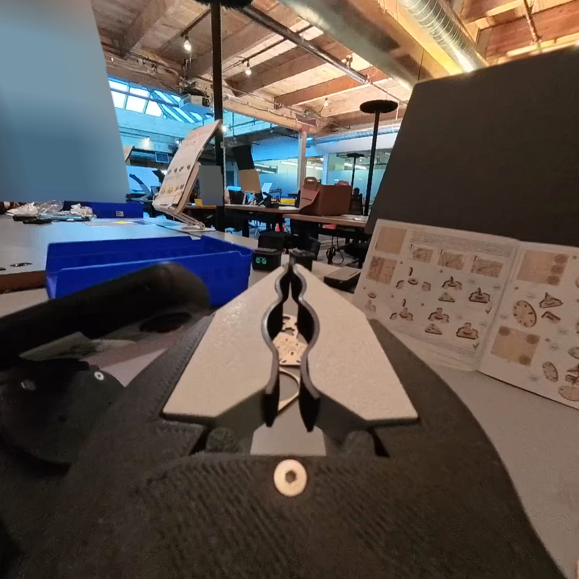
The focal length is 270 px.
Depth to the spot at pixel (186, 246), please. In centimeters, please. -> 61.9 centimeters
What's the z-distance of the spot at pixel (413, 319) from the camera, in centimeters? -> 37.9 centimeters
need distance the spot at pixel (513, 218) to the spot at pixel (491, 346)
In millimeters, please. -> 171 millimeters
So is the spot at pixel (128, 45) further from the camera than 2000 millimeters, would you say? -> yep
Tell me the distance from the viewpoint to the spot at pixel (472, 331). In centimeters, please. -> 34.3 centimeters
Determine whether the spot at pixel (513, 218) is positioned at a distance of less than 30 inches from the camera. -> yep
